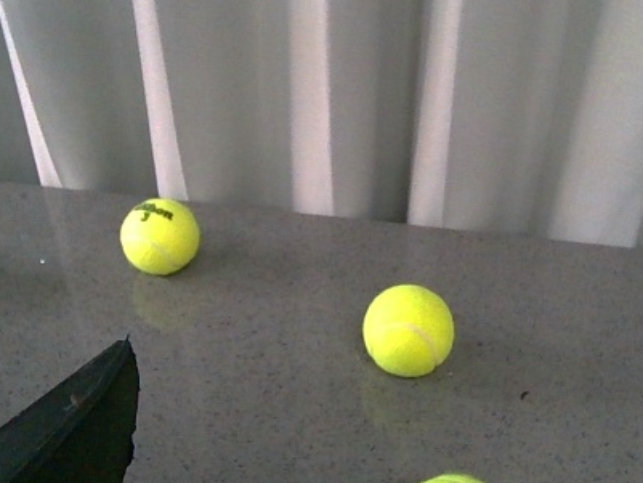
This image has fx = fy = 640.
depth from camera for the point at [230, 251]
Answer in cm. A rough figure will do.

The point at [230, 251] sits about 64 centimeters away.

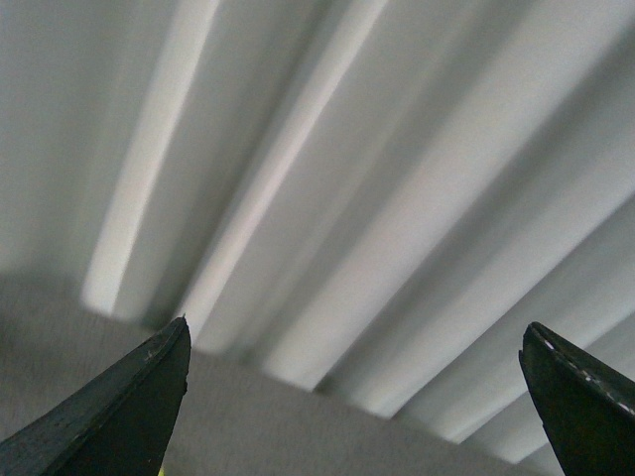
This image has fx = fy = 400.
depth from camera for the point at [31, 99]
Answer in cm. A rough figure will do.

The point at [31, 99] sits about 38 centimeters away.

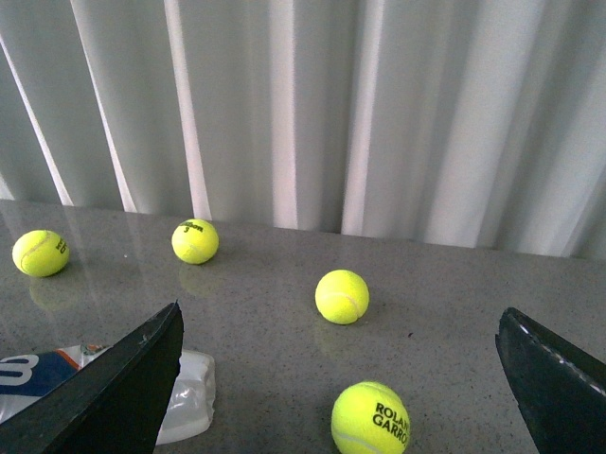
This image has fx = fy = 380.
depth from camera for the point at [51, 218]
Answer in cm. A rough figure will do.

The point at [51, 218] sits about 71 centimeters away.

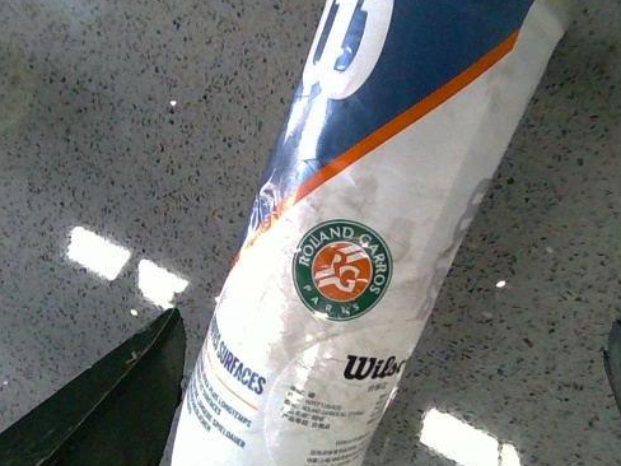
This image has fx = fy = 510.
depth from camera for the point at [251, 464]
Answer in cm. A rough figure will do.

The point at [251, 464] sits about 16 centimeters away.

